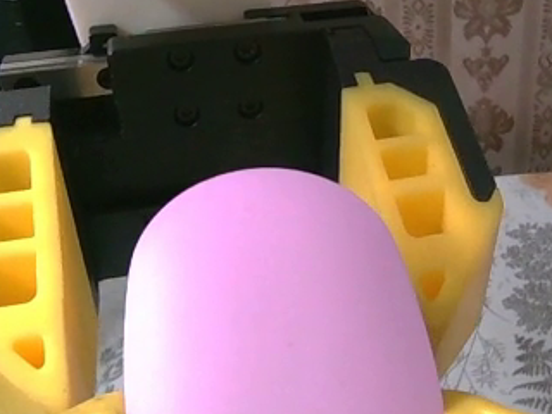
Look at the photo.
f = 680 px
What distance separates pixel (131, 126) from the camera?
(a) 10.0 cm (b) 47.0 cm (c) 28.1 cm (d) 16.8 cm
d
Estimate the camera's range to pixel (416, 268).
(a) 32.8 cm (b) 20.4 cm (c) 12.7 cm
c
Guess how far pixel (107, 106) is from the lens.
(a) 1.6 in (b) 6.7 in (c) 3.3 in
b
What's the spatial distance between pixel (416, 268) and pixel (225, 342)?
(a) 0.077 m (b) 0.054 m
b
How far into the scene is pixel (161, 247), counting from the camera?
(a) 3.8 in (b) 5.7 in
a
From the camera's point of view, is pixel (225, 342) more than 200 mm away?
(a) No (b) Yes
a
